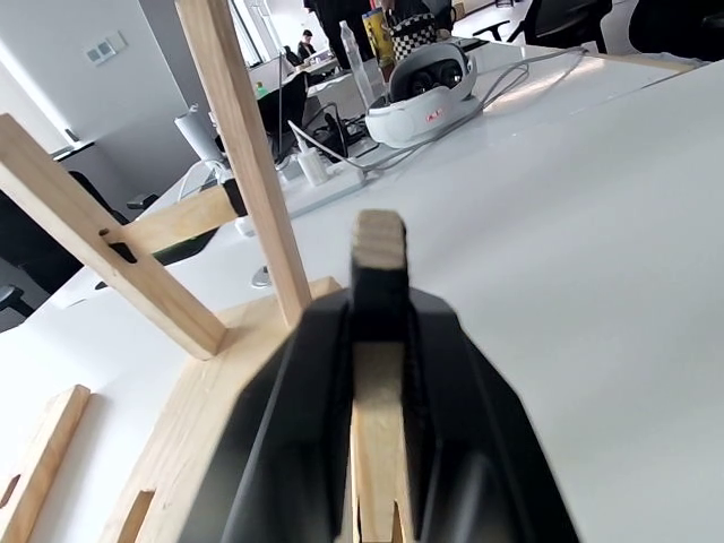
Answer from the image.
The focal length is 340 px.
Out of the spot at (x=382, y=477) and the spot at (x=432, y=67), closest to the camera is the spot at (x=382, y=477).
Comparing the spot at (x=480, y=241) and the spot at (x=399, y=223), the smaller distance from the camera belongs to the spot at (x=399, y=223).
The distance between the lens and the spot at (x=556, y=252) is 273 millimetres.
